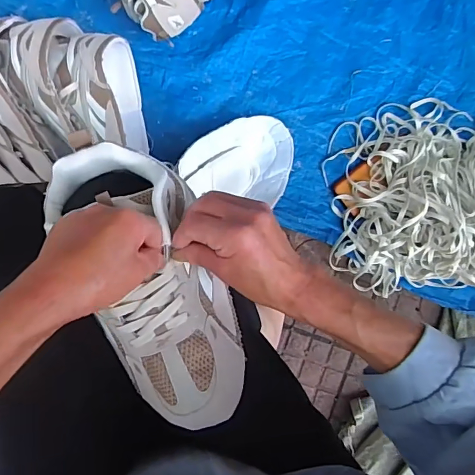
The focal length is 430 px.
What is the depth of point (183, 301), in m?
0.32
